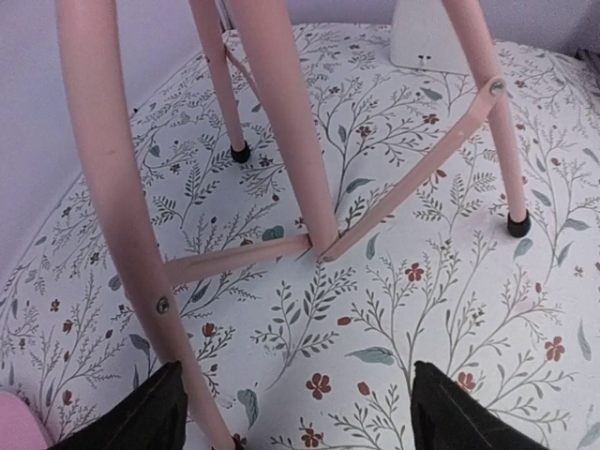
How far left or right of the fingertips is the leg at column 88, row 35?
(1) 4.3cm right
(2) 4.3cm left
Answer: (2) 4.3cm left
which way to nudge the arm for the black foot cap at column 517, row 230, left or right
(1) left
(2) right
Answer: (2) right
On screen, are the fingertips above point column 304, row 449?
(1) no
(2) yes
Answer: (2) yes
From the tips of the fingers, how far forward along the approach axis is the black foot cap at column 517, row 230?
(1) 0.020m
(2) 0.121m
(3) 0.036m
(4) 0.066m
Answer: (2) 0.121m
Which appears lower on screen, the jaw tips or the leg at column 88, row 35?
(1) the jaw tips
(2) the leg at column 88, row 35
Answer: (1) the jaw tips
